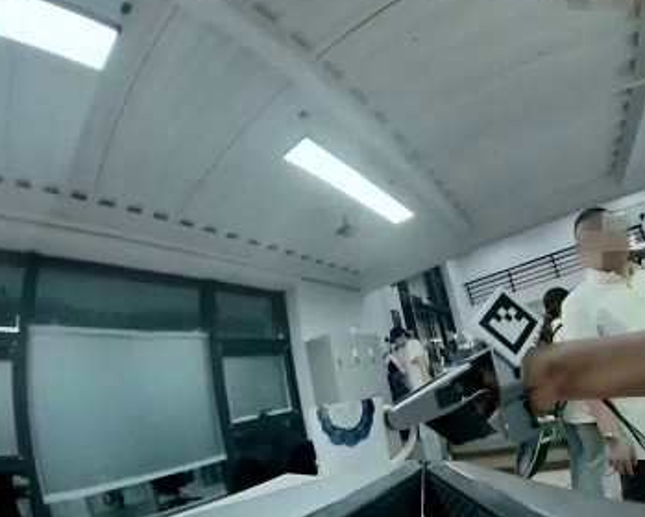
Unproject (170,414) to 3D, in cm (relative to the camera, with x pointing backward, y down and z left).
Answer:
(-241.8, 136.0, 153.6)

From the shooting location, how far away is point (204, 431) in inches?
99.05

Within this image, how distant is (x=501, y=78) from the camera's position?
155.1cm

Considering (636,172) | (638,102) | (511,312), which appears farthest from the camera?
(636,172)

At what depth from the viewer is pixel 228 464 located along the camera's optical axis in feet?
8.108

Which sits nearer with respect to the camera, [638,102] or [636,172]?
[638,102]

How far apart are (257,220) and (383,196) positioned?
1.360 meters

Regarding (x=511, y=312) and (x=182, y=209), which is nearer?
(x=511, y=312)

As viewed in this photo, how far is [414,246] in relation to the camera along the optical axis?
3.771 metres

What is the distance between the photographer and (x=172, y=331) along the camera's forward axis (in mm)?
2842

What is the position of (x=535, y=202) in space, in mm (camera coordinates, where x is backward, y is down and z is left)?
(-2781, -835, -2492)

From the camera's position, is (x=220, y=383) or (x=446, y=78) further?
(x=220, y=383)

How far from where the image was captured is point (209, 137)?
1.998 m

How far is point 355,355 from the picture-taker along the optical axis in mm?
3131

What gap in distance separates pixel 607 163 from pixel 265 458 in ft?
13.227

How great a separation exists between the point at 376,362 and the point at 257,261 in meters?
1.870

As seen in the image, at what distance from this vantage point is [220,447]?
251.7cm

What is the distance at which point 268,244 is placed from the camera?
11.132 ft

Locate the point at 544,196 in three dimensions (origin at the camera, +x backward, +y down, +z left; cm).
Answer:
(-269.8, -90.9, -256.8)

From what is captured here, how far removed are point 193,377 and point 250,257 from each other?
1387 millimetres

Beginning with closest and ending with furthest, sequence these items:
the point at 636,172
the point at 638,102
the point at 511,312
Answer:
the point at 511,312
the point at 638,102
the point at 636,172

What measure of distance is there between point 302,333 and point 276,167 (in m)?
1.920

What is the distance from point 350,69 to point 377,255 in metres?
2.637
